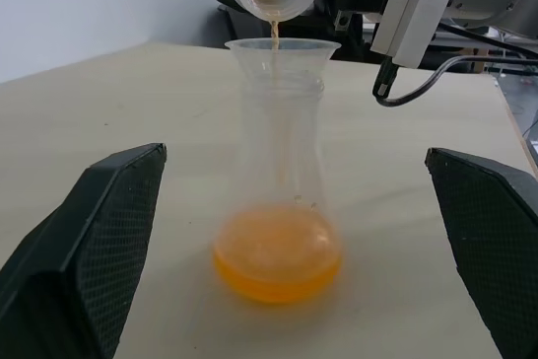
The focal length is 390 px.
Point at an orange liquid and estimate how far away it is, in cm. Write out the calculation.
Position in the image: (268, 268)
Endpoints: (214, 253), (340, 253)
Size in pixels = 340 − 214 = 126 px
Actual size ≈ 8.2 cm
Distance = focal length × actual size / size in pixels = 390 × 8.2 / 126 = 25.4 cm
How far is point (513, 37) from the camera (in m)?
0.292
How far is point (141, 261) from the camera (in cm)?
8.5
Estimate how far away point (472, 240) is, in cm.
8.0
